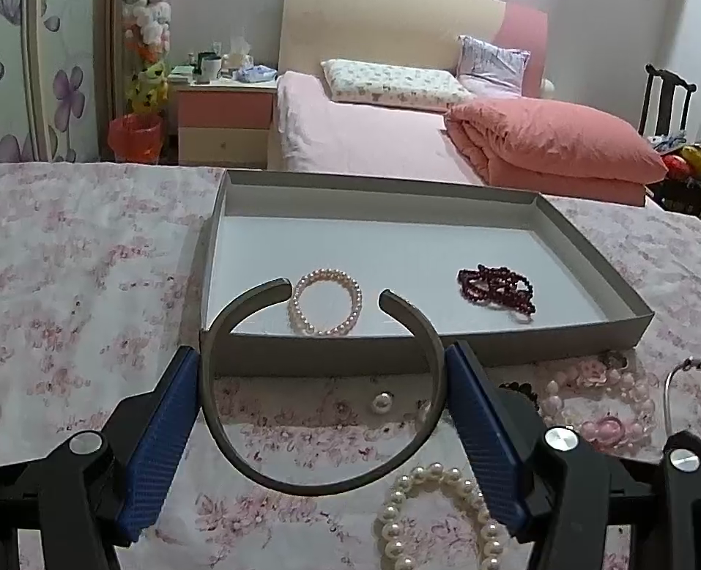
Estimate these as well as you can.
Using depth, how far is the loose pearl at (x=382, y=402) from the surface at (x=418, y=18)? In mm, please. 2262 mm
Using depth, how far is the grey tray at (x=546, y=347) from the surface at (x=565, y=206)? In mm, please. 319 mm
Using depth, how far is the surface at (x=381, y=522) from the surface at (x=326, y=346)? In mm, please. 97 mm
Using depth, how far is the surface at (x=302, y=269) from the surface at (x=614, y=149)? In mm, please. 1352 mm
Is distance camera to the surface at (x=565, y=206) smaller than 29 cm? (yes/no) No
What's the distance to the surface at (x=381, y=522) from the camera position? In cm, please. 19 cm
